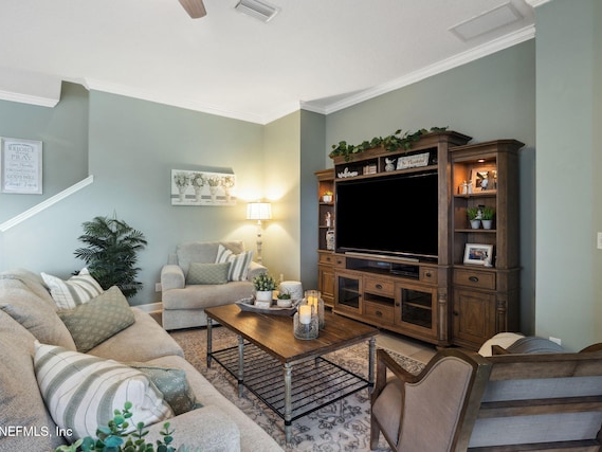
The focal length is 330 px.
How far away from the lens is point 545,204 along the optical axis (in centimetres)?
233

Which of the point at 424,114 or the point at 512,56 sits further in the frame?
the point at 424,114

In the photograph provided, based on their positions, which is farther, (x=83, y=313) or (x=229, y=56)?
(x=229, y=56)

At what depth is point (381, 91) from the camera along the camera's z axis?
162 inches

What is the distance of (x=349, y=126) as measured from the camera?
455cm

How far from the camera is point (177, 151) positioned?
452cm

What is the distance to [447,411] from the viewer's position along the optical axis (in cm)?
110

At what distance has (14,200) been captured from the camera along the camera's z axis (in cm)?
431

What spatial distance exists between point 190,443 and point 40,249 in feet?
12.6

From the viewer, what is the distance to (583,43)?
216 cm

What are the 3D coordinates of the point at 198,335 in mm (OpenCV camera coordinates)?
(-1107, 1171, 3541)

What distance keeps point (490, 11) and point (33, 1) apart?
345 centimetres

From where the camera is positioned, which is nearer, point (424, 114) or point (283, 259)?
point (424, 114)

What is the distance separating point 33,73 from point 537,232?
5.10m

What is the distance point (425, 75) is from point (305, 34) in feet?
5.05

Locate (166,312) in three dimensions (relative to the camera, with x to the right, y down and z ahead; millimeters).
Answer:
(-1461, 940, 3565)

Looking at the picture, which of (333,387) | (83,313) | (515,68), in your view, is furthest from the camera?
(515,68)

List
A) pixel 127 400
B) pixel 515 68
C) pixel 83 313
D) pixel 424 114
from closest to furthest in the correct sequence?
pixel 127 400 → pixel 83 313 → pixel 515 68 → pixel 424 114

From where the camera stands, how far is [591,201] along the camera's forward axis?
2.12 metres

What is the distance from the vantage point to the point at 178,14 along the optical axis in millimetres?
2581

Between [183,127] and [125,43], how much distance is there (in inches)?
62.4

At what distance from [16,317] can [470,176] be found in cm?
351

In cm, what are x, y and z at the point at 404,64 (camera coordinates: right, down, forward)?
(108, -170, 350)
